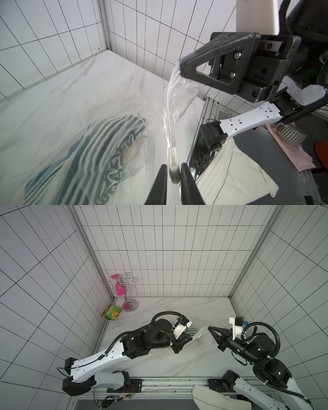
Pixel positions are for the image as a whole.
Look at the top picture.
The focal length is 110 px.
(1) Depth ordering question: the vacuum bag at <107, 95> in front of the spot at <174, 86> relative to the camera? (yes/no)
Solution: no
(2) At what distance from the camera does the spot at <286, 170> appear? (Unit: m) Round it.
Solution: I'd say 0.53 m.
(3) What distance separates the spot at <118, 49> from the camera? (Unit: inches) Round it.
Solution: I'd say 29 in.
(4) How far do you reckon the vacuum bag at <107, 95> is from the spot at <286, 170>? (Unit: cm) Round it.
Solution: Around 90 cm.
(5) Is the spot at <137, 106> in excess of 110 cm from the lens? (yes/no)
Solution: no
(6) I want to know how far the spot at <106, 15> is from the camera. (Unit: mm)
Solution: Its depth is about 630 mm.
